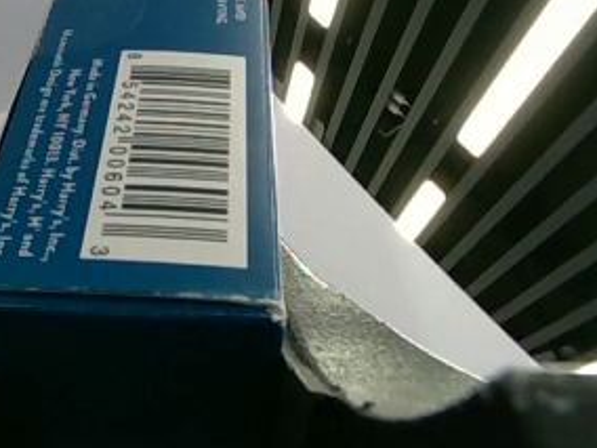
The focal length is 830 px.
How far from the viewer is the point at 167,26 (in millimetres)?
115

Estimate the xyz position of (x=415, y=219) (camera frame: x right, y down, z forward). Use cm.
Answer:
(52.5, -2.9, 396.9)

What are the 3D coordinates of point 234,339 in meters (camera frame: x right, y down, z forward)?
(-0.006, 0.011, 0.083)

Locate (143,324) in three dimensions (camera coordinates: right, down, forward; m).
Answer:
(-0.015, 0.010, 0.081)

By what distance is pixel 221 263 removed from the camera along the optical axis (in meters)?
0.085

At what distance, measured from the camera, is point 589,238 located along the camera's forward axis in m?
3.191

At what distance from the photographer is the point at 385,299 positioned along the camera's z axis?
1072 mm

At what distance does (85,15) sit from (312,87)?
3726 mm

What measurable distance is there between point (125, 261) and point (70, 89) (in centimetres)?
3.0

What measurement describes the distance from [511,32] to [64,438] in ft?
9.346

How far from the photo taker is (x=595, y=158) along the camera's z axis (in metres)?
2.891

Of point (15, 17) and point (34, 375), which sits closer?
point (34, 375)

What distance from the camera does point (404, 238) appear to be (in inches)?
43.64

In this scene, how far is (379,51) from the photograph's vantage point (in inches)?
134.40

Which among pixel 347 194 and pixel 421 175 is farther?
pixel 421 175

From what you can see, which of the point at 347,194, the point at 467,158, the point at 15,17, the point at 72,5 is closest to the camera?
the point at 72,5

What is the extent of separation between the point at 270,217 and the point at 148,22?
0.042m

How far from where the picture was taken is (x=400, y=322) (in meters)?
1.067

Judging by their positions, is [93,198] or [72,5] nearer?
[93,198]

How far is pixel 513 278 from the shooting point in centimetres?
370.0

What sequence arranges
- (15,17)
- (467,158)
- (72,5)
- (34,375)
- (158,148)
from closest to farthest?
(34,375) < (158,148) < (72,5) < (15,17) < (467,158)

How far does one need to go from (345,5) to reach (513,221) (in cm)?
109.0
